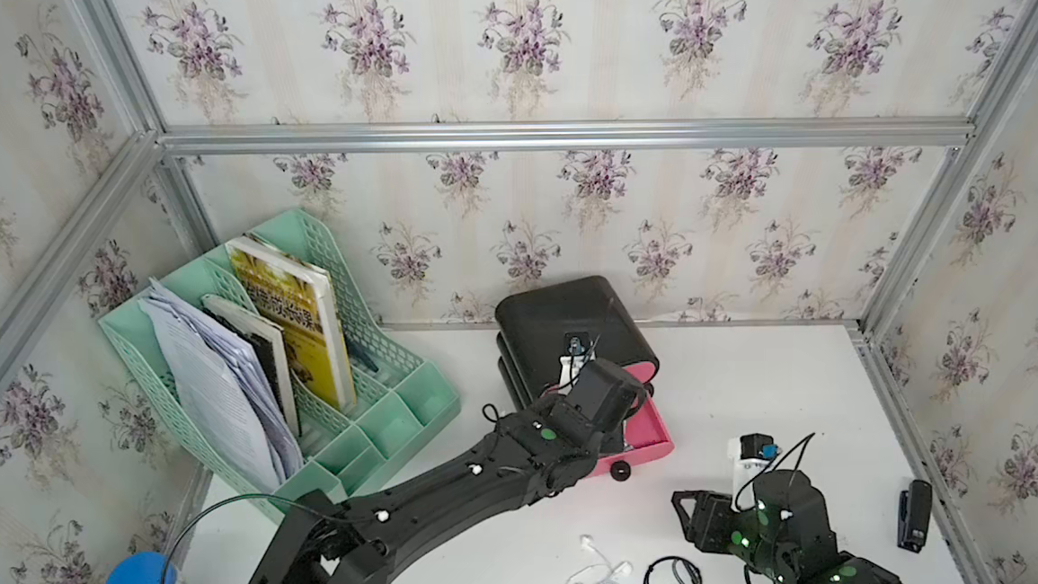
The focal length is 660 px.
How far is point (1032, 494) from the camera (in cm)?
90.0
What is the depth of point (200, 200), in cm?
104.7
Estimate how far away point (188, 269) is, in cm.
93.7
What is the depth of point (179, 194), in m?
1.01
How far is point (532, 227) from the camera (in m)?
1.12
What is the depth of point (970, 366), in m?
1.02
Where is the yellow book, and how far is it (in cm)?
(299, 296), 92.8 cm
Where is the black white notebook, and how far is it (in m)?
(271, 340), 0.924 m
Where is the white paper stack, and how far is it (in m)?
(220, 375), 0.776 m
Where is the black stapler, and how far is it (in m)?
(914, 503), 0.956 m
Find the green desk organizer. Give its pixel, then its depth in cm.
(257, 345), 92.9 cm
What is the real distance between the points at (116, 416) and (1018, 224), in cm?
128.5
